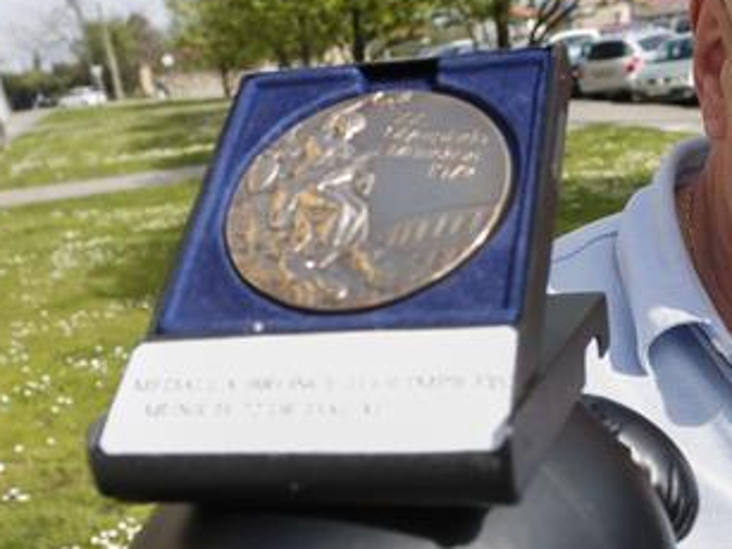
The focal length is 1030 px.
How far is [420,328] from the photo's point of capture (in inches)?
33.4

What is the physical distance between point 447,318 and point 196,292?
0.26 m

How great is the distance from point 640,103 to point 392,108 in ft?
85.9

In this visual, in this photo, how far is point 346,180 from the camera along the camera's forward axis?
101 centimetres

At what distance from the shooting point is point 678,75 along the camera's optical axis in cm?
2404

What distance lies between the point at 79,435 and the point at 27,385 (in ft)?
4.54

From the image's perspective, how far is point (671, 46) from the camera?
1008 inches

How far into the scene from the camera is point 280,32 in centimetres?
2732

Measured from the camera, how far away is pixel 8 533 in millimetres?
5548

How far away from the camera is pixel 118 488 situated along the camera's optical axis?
86 cm

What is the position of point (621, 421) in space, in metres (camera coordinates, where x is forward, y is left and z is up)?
(1.06, -0.27, -0.16)

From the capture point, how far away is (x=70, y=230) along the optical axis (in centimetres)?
1582

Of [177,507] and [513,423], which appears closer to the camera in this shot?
[513,423]

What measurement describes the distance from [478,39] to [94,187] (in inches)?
309

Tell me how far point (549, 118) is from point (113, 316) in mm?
9428

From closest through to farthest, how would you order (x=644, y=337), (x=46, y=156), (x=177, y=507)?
(x=177, y=507)
(x=644, y=337)
(x=46, y=156)

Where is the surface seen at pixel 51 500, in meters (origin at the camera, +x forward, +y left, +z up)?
(5.94, 1.62, -1.22)

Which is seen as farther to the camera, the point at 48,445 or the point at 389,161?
the point at 48,445

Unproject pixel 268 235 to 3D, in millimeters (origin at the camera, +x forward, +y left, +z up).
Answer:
(990, 82, 34)

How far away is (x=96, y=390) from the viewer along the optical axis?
25.8ft

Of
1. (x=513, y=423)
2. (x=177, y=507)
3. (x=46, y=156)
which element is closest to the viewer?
(x=513, y=423)

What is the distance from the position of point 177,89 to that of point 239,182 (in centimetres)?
8577

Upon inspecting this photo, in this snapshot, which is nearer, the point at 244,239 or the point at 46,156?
the point at 244,239
